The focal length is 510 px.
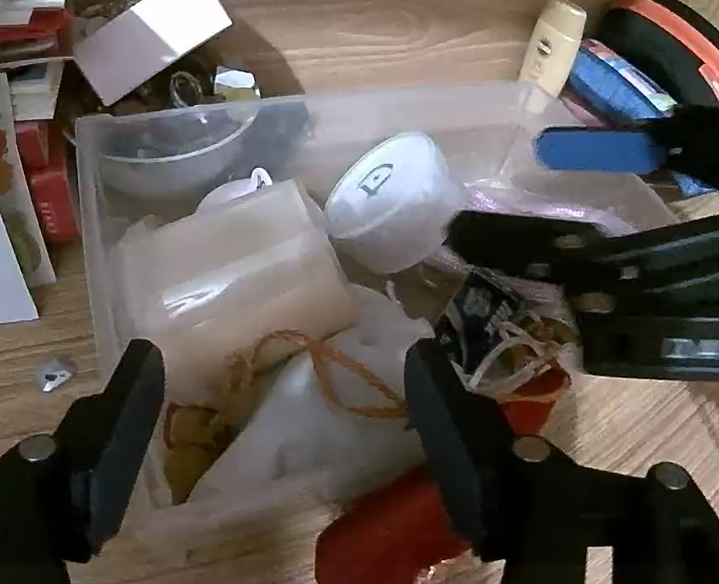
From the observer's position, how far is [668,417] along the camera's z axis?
0.771ft

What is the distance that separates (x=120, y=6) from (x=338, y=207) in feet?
0.49

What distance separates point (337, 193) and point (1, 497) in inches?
7.94

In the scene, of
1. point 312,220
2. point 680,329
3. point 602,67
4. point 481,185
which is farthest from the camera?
point 602,67

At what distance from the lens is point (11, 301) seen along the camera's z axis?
0.18 m

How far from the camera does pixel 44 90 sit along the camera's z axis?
0.506ft

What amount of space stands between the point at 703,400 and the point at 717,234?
7.87 inches

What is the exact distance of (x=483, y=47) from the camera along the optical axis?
1.246 feet

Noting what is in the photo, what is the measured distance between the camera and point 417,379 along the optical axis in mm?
109

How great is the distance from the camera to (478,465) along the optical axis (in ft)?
0.26

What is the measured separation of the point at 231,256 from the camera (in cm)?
14.2

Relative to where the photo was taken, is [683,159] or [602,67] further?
[602,67]

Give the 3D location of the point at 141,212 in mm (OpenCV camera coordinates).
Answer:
(-103, -36, 222)

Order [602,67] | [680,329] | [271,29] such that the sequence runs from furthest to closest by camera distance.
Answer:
[602,67] > [271,29] > [680,329]

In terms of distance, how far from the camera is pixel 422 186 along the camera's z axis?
208mm

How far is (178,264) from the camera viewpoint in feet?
0.46

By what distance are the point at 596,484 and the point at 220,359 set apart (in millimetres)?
107

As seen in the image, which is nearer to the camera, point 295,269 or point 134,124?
point 295,269

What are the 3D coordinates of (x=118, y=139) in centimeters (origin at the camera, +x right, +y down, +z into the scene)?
(-9.9, -6.2, 18.6)

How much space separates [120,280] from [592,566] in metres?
0.22

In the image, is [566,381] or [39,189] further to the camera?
[39,189]

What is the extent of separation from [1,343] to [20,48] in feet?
0.43

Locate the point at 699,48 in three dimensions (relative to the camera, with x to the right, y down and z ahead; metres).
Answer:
(0.292, -0.183, 0.313)
